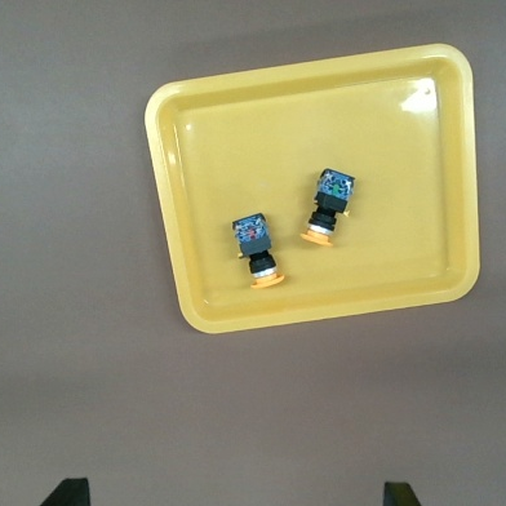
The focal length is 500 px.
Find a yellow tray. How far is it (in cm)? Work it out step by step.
Pixel: (414, 232)
Edges: (161, 213), (475, 168)
Apparent span = √((475 - 161)² + (213 - 168)²) = 317 px
Physical span ≈ 33.4 cm
Distance = focal length × physical span / apparent span = 500 × 33.4 / 317 = 52.7 cm
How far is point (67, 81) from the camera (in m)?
0.518
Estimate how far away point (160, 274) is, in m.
0.569
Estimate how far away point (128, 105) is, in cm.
52.4
